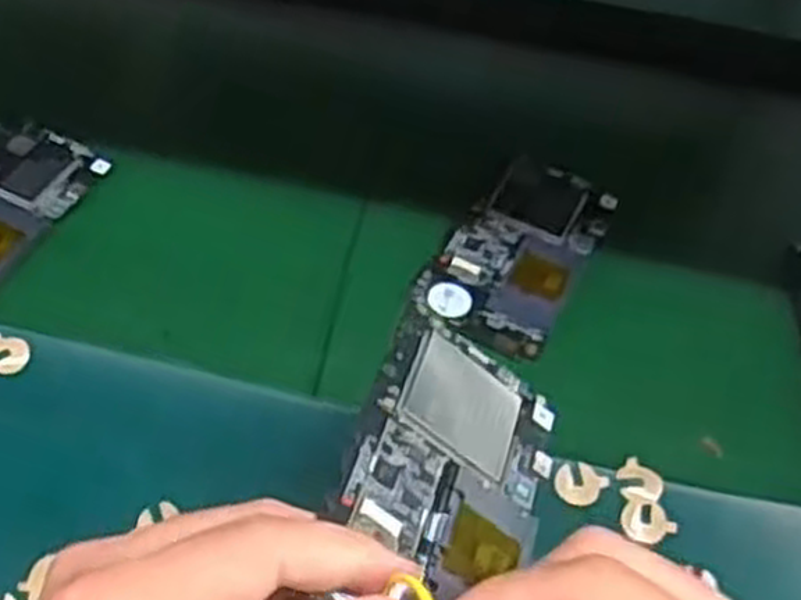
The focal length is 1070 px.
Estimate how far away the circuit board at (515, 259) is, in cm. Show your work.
Edge pixels: (559, 167), (467, 337)
Real span: about 9.4 cm
Span in pixels = sqrt((559 - 467)^2 + (337 - 167)^2) = 193 px
Depth = focal length * real span / span in pixels = 1070 * 9.4 / 193 = 52.1 cm
